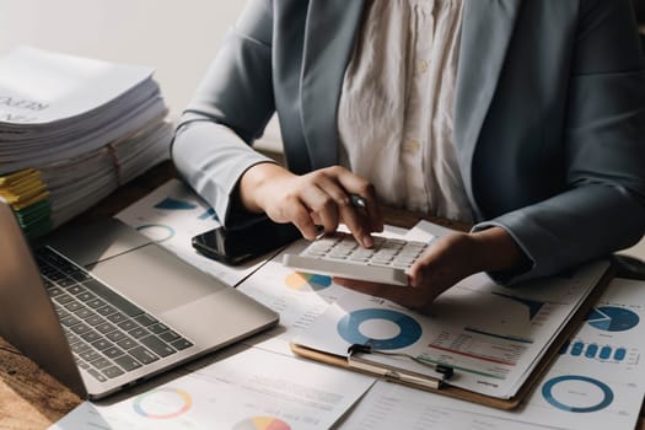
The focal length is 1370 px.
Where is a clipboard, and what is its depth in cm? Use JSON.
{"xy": [462, 392], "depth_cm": 133.4}
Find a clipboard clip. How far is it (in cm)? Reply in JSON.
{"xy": [396, 372], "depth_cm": 135.9}
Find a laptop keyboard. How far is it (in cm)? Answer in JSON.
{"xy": [103, 321], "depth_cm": 144.6}
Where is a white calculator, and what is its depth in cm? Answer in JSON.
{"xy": [358, 258], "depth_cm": 142.6}
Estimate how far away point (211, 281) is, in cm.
152.8
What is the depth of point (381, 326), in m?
1.442
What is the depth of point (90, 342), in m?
1.412
